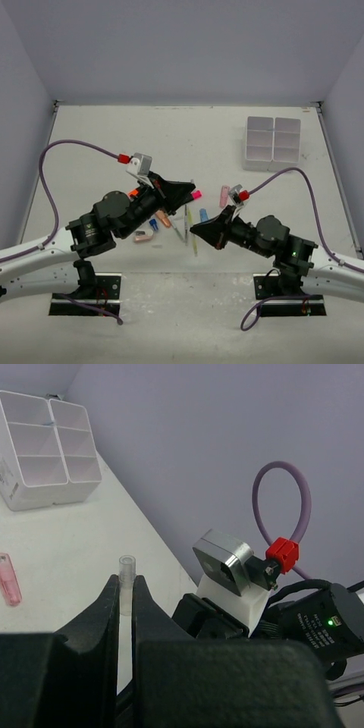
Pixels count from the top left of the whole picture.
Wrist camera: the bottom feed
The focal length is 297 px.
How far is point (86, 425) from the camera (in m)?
0.61
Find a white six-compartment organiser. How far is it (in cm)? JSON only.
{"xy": [1, 455], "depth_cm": 49.8}
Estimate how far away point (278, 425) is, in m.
0.60
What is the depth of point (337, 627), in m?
0.22
